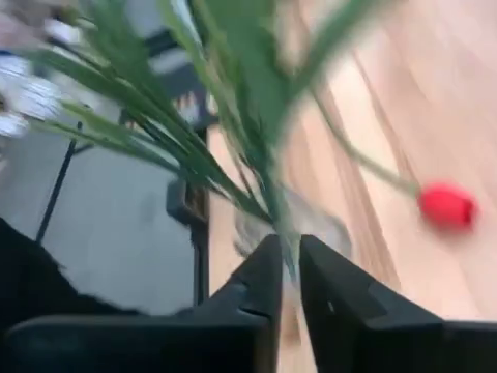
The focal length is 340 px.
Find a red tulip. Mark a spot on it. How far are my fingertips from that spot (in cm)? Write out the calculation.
Where the fingertips would meet: pixel (293, 245), depth ≈ 10.9 cm
Red tulip: pixel (447, 205), depth ≈ 27.1 cm
Forward = object depth − fingertip depth = 27.1 − 10.9 = 16.2 cm
Right of the fingertips ≈ 14.2 cm
Down from the fingertips ≈ -0.4 cm
Distance = √(forward² + right² + down²) = √(16.2² + 14.2² + (-0.4)²) = 21.5 cm
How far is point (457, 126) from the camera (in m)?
0.34
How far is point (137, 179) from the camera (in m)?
1.82
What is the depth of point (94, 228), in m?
1.75
